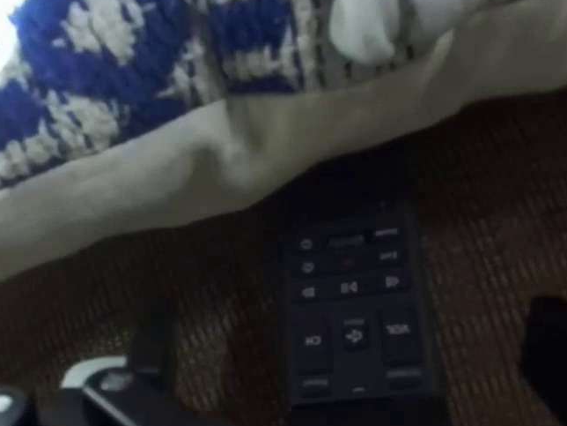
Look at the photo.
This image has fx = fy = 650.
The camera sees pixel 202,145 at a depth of 157 mm.
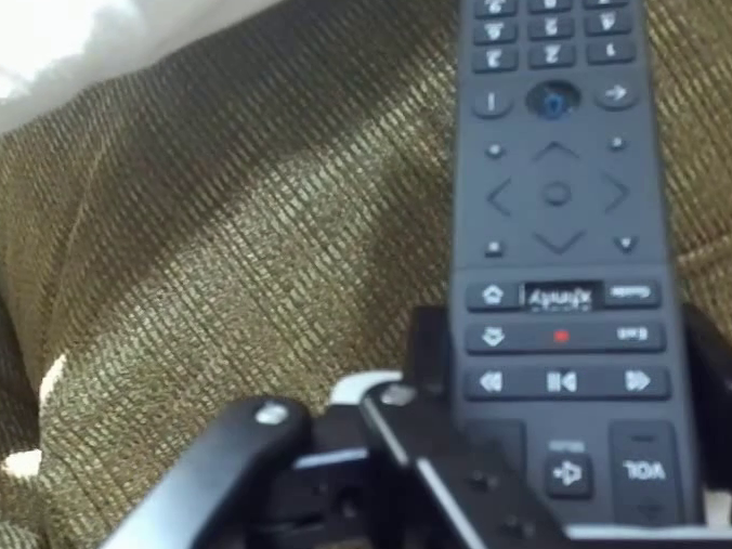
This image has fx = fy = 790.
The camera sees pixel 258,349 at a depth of 280 mm.
